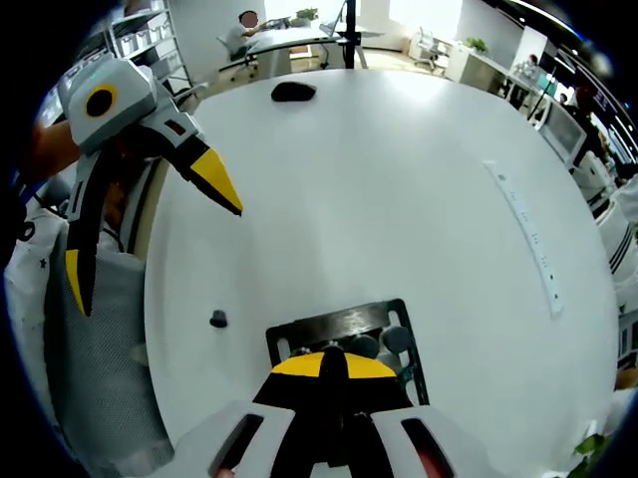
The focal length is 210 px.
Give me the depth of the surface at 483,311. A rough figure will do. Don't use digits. Nineteen centimetres
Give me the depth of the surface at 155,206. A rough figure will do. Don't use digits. One hundred seventeen centimetres
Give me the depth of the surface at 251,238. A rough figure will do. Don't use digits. Twenty-three centimetres
